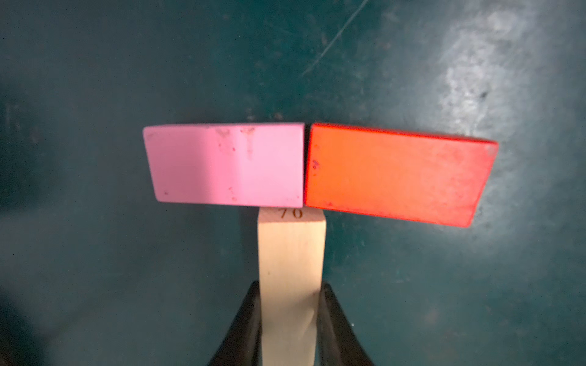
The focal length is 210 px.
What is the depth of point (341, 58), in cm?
7.1
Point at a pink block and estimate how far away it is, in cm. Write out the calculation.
Position in the image: (218, 164)
Endpoints: (223, 124), (223, 204)
Apparent size = 204 − 124 = 80 px
True size ≈ 2.6 cm
Distance from the camera = focal length × true size / apparent size = 210 × 2.6 / 80 = 6.8 cm
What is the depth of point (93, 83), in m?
0.08
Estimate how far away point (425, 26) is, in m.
0.07
